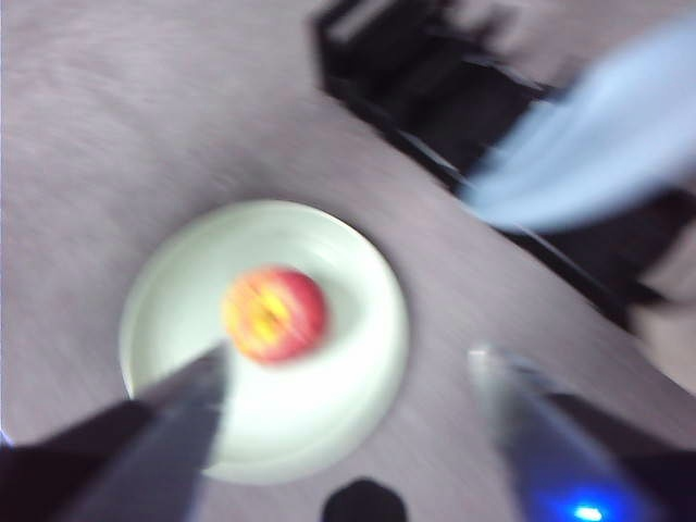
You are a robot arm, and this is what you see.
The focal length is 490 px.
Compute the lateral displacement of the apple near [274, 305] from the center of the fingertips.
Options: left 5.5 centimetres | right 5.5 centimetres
left 5.5 centimetres
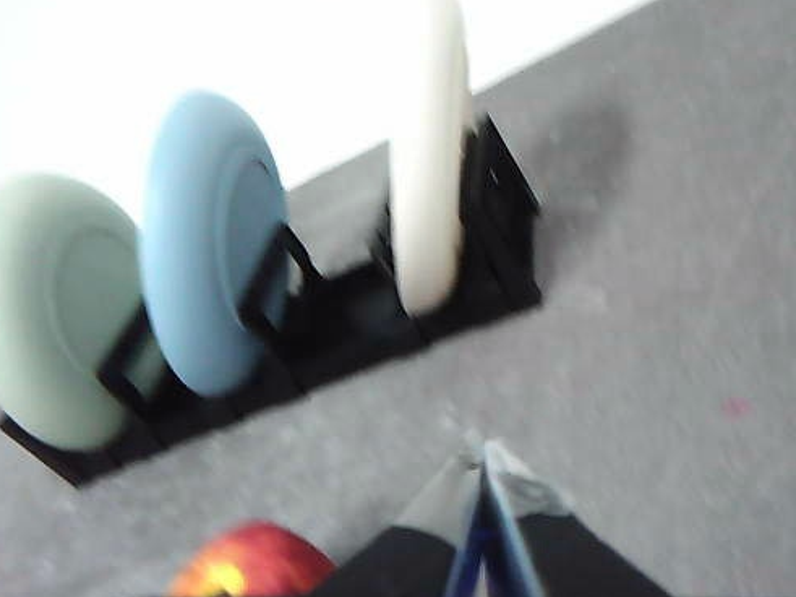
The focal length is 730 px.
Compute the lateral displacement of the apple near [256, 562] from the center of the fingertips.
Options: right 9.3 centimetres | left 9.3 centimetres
left 9.3 centimetres
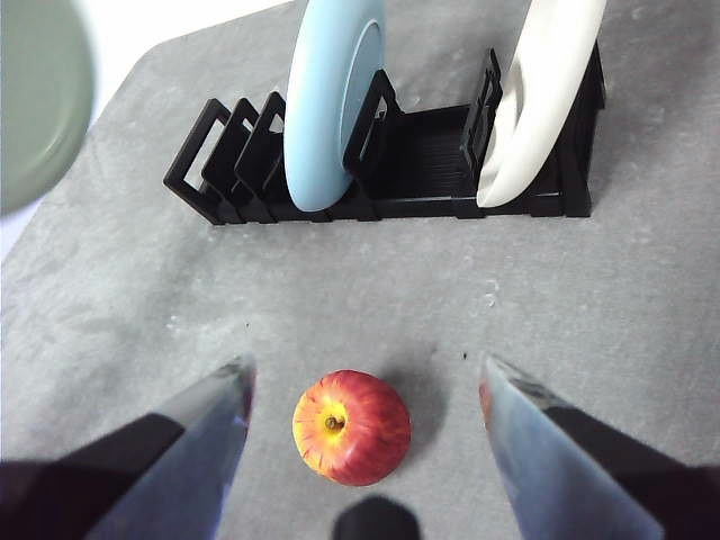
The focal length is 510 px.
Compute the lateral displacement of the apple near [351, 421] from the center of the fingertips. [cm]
left 1.0 centimetres
